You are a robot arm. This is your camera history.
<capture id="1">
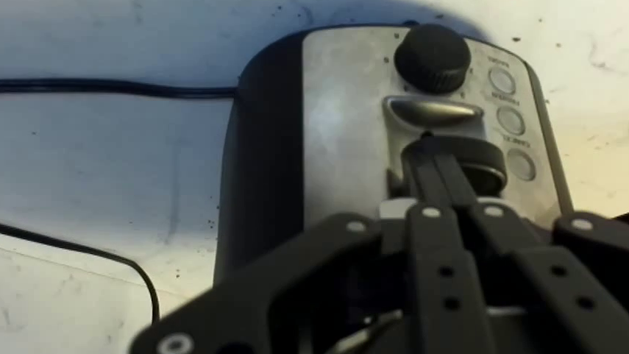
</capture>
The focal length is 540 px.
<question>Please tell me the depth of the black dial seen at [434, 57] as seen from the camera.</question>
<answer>19.6 cm</answer>
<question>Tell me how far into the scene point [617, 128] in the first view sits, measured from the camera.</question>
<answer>30.6 cm</answer>
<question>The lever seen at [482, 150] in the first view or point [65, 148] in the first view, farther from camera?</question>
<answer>Point [65, 148] in the first view</answer>
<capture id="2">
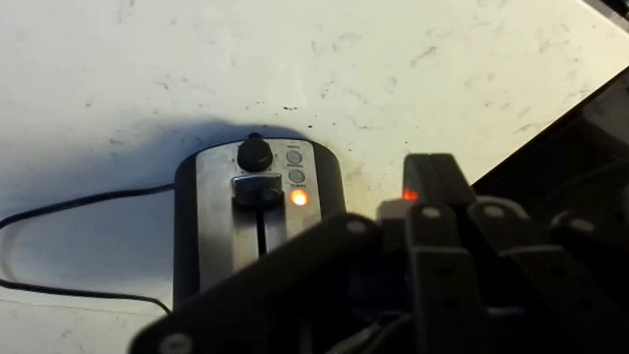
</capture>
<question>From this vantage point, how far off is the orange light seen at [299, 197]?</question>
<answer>43.1 cm</answer>
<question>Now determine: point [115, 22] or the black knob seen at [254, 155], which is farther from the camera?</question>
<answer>The black knob seen at [254, 155]</answer>
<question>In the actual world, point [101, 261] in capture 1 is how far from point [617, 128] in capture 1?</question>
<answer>41.1 cm</answer>
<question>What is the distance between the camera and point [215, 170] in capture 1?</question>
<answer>35.1 cm</answer>
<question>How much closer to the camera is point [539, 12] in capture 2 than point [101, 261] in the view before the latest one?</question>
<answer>6.8 cm</answer>
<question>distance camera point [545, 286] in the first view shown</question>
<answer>9.3 cm</answer>
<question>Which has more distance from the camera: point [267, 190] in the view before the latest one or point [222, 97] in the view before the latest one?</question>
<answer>Point [222, 97] in the view before the latest one</answer>
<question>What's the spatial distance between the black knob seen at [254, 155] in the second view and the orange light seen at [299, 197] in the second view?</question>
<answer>4.9 cm</answer>
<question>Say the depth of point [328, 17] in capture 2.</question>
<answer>38.9 cm</answer>
